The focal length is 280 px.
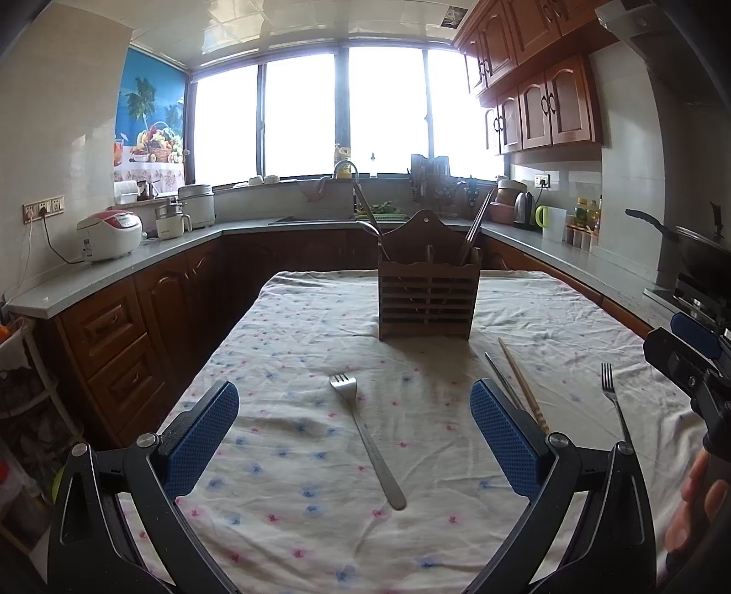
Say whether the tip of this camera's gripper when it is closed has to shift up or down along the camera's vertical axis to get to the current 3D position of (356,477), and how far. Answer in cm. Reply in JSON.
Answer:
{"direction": "down", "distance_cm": 11.0}

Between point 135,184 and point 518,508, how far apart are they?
6.794ft

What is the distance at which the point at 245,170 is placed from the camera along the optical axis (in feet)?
6.595

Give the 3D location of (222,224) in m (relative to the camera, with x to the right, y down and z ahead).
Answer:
(-0.913, -0.536, 1.795)

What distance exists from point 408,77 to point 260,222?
5.320 feet

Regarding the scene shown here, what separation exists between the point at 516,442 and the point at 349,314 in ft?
1.404

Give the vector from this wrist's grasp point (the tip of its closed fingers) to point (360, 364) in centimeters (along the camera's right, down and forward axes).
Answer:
(1.2, 4.8, 22.3)

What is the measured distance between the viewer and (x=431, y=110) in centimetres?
175.4

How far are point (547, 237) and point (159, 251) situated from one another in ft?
5.659

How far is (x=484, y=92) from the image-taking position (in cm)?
130.2

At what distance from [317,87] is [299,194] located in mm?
952

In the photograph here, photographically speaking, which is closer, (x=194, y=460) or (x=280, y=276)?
(x=194, y=460)

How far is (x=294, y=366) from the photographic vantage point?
1.152 ft

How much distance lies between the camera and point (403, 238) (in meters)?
0.421

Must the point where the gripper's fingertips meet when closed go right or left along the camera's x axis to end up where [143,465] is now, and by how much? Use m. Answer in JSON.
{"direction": "left", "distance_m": 0.055}

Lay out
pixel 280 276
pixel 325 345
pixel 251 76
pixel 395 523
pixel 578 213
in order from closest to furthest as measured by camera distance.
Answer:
pixel 395 523, pixel 325 345, pixel 280 276, pixel 578 213, pixel 251 76

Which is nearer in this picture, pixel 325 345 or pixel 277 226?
pixel 325 345

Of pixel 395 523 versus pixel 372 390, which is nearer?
pixel 395 523

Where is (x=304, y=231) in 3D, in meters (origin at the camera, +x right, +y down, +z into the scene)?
(-0.244, -0.353, 1.421)

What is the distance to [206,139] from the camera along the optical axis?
6.247 ft

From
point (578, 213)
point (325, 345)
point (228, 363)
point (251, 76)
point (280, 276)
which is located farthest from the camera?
point (251, 76)

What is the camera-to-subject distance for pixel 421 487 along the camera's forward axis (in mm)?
185

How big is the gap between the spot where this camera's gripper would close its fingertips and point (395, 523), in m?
0.134

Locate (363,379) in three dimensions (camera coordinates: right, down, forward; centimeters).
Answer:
(1.4, 9.4, 32.3)

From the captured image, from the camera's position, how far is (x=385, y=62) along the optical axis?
1.636m

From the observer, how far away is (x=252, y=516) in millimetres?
157

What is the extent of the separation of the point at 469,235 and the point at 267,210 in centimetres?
180.2
